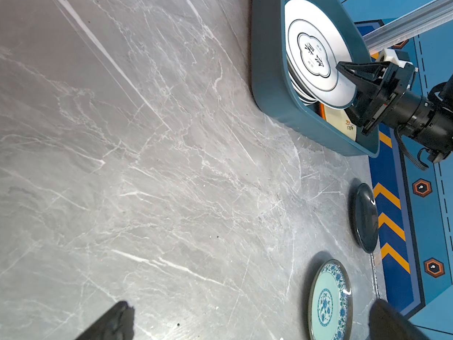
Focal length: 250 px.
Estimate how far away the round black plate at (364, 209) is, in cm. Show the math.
Physical size ≈ 14.5 cm
Opposite edges: (363, 183), (363, 249)
Size in the image = 249 − 183 = 66 px
Distance = focal length × physical size / size in the image = 250 × 14.5 / 66 = 54.9 cm
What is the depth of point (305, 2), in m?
0.408
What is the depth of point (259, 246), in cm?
32.2
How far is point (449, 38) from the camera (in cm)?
62.3
